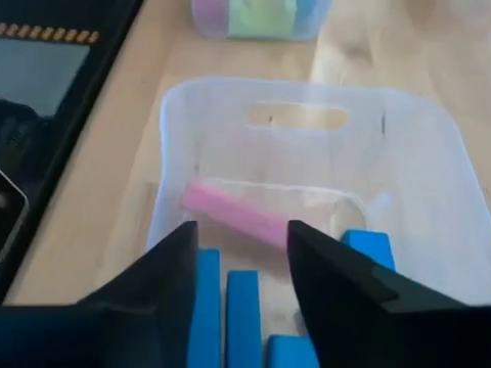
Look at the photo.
In gripper-forward terms, how far away is the pink block from the tips?
[1] 1.6 cm
[2] 9.6 cm
[3] 3.0 cm
[4] 5.3 cm
[2] 9.6 cm

